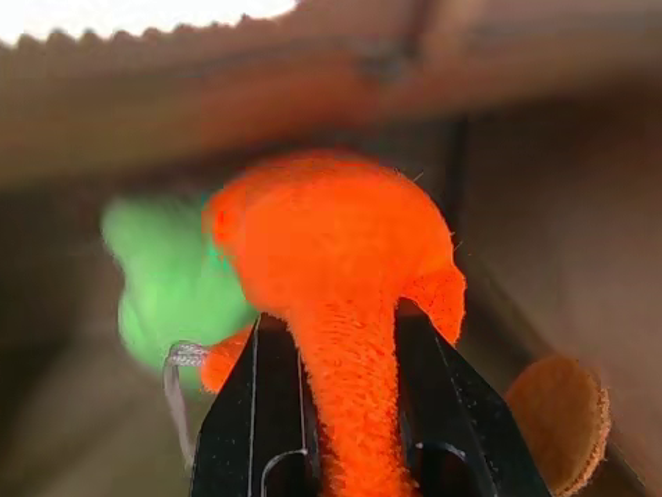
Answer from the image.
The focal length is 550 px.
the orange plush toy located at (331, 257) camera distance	8.2 centimetres
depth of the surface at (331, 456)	6.4 centimetres
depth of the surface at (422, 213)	9.6 centimetres
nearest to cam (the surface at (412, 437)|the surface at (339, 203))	the surface at (412, 437)
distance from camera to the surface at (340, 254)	8.3 centimetres
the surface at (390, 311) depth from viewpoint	8.0 centimetres
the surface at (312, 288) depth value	8.0 centimetres
